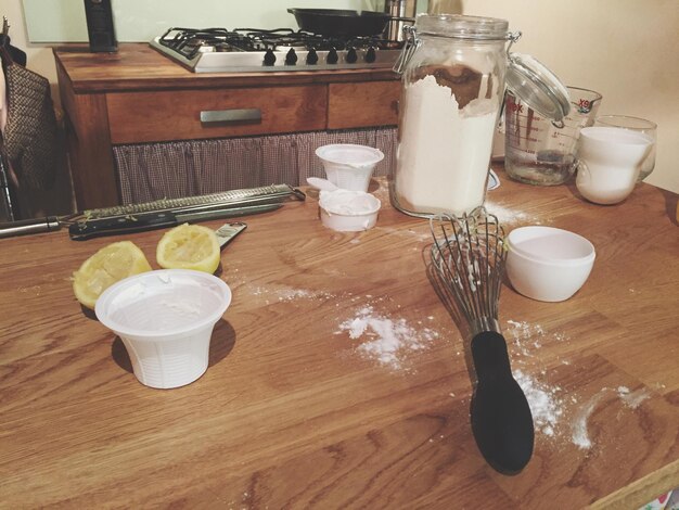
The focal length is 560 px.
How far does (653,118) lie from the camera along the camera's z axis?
1415mm

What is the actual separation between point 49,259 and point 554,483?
0.65 meters

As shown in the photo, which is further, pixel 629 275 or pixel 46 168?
pixel 46 168

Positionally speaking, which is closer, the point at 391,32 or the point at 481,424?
the point at 481,424

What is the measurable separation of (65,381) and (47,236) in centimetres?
34

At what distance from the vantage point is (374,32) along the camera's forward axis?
5.98 feet

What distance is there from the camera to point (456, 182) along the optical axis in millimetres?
871

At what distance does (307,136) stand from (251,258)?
1.02m

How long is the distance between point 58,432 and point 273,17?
6.46 ft

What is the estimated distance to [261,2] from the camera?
209cm

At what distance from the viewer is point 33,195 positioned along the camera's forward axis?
6.54 ft

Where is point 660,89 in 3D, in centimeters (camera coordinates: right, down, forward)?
(79, -41, 139)

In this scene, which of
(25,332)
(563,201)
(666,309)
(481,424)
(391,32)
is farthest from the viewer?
(391,32)

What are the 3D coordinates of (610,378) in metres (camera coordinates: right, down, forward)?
(0.28, 0.13, 0.57)

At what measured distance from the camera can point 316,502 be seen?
16.4 inches

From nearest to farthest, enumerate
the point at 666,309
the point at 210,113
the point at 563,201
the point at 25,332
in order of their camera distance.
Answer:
1. the point at 25,332
2. the point at 666,309
3. the point at 563,201
4. the point at 210,113

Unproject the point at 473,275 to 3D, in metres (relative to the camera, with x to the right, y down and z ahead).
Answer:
(0.17, 0.02, 0.69)

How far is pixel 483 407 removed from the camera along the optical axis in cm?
48

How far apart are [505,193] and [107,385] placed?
2.56ft

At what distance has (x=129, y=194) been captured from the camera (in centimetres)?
158

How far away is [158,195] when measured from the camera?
64.4 inches

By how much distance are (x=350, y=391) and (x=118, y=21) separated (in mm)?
1860
